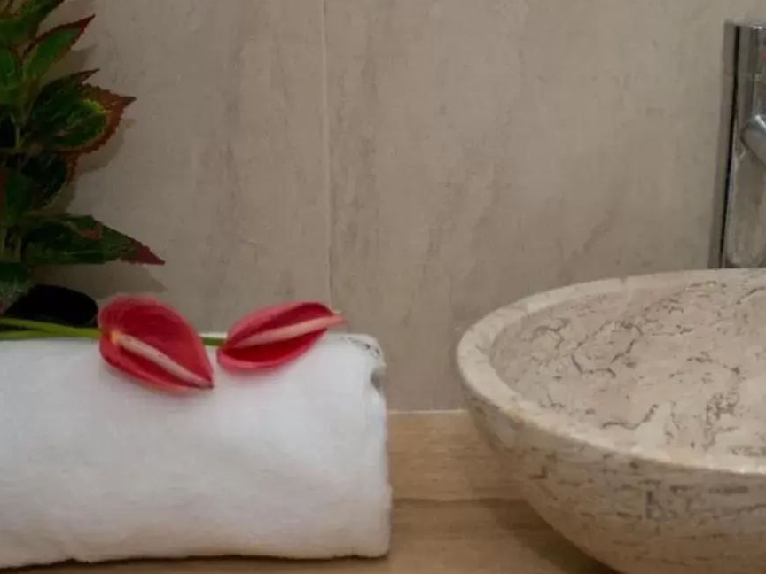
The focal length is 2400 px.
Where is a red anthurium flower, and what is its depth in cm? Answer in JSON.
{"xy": [275, 336], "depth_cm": 142.4}
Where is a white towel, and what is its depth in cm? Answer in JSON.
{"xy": [88, 461], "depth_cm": 139.1}
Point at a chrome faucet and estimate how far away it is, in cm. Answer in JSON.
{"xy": [765, 145], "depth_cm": 154.0}
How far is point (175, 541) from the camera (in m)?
1.412
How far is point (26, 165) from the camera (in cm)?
148.9
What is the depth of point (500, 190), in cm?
160.7
